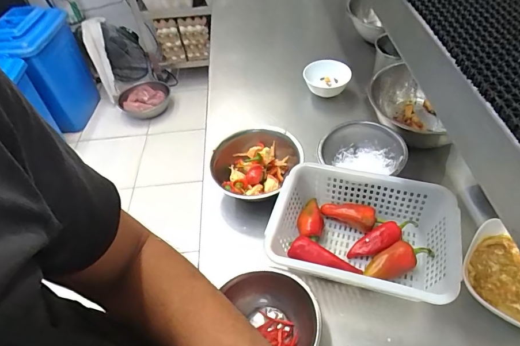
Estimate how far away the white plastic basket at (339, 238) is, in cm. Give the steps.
Edges: (270, 216), (462, 250)
Actual size: about 30.6 cm
Size in the image = sqrt((462 - 270)^2 + (250 - 216)^2) = 195 px
Focal length: about 350 px
Distance = focal length * actual size / size in the image = 350 * 30.6 / 195 = 54.9 cm
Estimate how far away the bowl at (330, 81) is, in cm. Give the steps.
Edges: (302, 74), (352, 74)
Actual size: about 11.8 cm
Size in the image = 352 - 302 = 50 px
Distance = focal length * actual size / size in the image = 350 * 11.8 / 50 = 82.6 cm
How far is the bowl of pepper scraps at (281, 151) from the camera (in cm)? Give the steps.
Edges: (210, 161), (304, 161)
Actual size: about 17.6 cm
Size in the image = 304 - 210 = 94 px
Distance = focal length * actual size / size in the image = 350 * 17.6 / 94 = 65.5 cm
